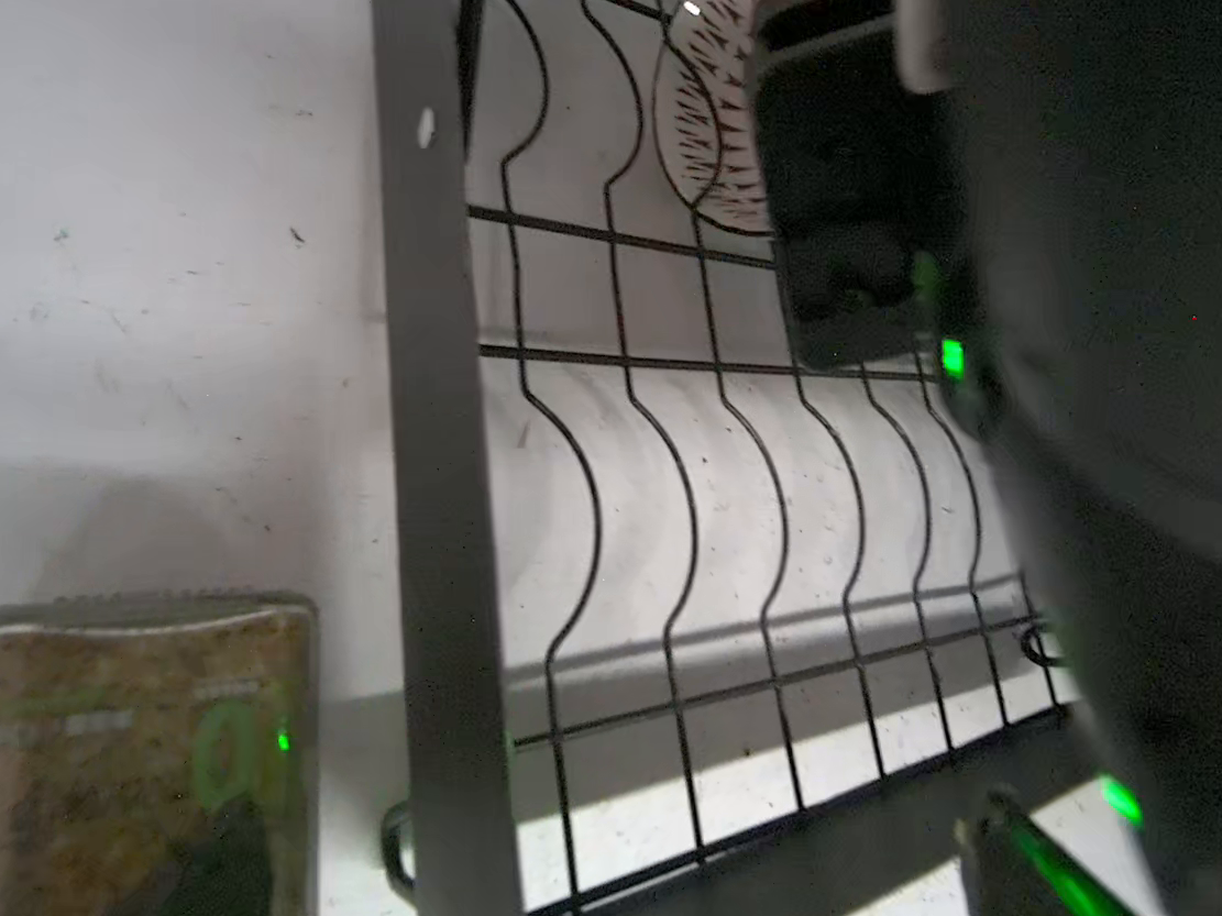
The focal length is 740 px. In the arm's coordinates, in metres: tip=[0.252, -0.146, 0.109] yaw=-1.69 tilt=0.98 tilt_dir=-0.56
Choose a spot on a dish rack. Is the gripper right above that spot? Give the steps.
Dish rack: at (737, 665)
Going straight down, the gripper lands at: (376, 788)
Offset right in the image ≈ 0.105 m
Offset up in the image ≈ 0.028 m
Image right, in the arm's axes = (cos(yaw), sin(yaw)) = (cos(-1.69), sin(-1.69)) = (-0.119, -0.993)
Image up, in the arm's axes = (-sin(yaw), cos(yaw)) = (0.993, -0.119)
Move = offset right × image right + offset up × image up = 0.105 × (-0.119, -0.993) + 0.028 × (0.993, -0.119) = (0.015, -0.108) m
New position = tip + move = (0.252, -0.146) + (0.015, -0.108) = (0.267, -0.254) m
Length of the move = √(0.015² + (-0.108)²) = 0.109 m
Lined up (within 0.02 m)? 0.109 ≥ 0.02, so no
